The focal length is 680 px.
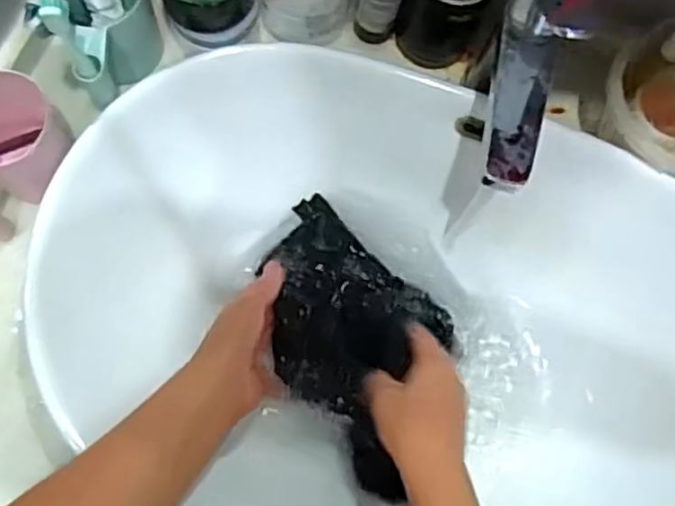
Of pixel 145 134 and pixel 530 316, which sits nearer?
pixel 145 134

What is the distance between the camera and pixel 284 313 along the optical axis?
1.967 feet

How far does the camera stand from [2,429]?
52.3 cm

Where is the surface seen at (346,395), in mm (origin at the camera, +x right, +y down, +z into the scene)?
(6, 121, 589)

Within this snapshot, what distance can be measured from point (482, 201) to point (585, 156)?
0.09 metres

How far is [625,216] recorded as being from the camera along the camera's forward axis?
575mm

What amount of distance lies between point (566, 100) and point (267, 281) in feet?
1.02

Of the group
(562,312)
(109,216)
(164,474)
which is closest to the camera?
(164,474)

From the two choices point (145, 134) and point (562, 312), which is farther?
point (562, 312)

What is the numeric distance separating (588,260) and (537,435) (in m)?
0.15

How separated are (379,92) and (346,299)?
0.606 ft

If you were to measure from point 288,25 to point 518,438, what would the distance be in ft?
1.33

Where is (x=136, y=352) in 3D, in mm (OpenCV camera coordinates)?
(-174, 86, 579)

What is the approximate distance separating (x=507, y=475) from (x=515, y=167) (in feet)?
0.91

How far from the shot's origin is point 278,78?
1.931 ft

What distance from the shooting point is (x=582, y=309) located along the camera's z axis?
59.6 centimetres

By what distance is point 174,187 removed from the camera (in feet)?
1.90

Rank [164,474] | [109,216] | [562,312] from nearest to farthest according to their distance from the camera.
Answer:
[164,474]
[109,216]
[562,312]

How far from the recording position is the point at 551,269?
0.61 m

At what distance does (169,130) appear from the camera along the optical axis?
1.837 feet

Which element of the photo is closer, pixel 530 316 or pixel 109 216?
pixel 109 216

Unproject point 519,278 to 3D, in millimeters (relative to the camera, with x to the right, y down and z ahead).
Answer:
(158, 22, 620)

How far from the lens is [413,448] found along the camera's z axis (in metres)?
0.47
